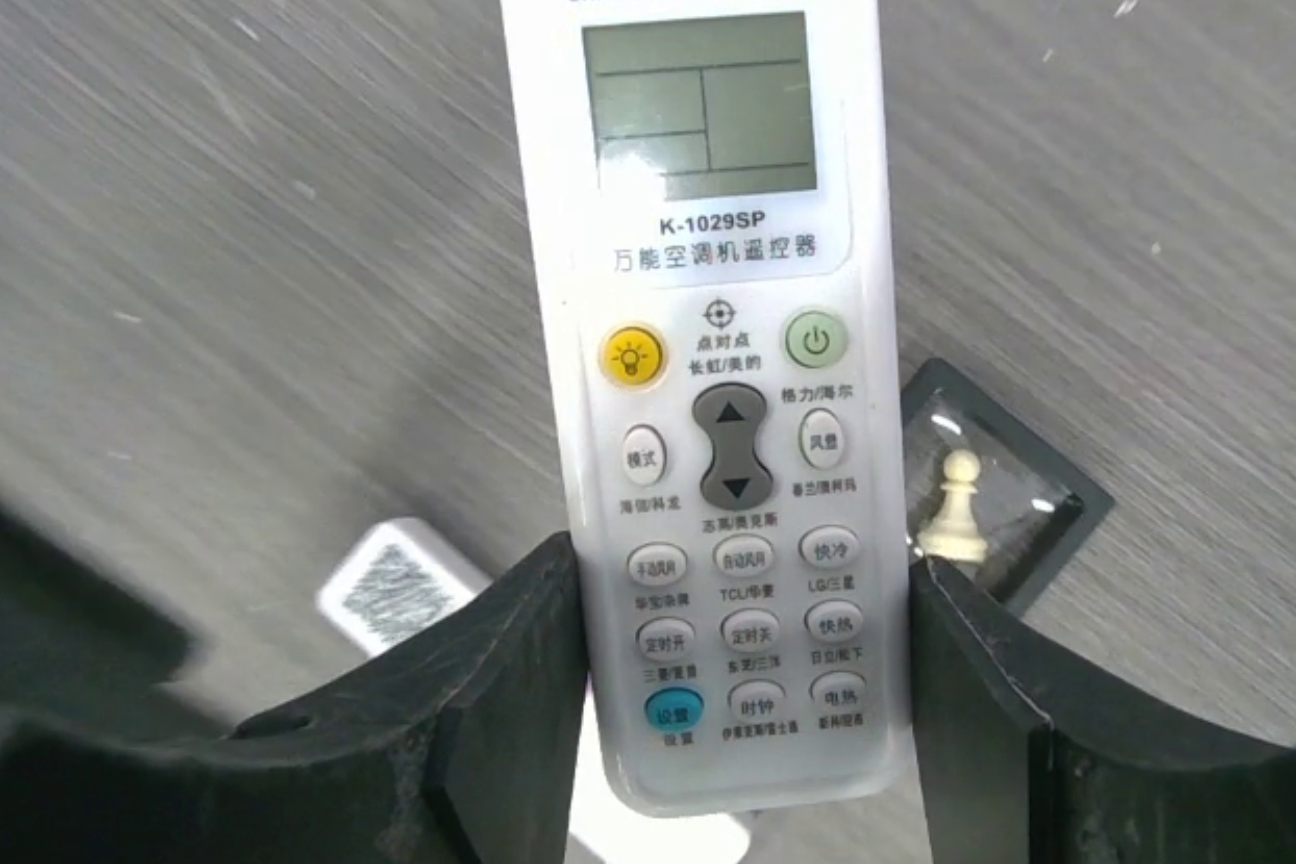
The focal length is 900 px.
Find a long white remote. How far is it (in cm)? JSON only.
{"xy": [696, 69], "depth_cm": 11.8}
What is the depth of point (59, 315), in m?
0.294
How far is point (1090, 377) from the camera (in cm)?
28.2
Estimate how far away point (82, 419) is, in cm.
29.4
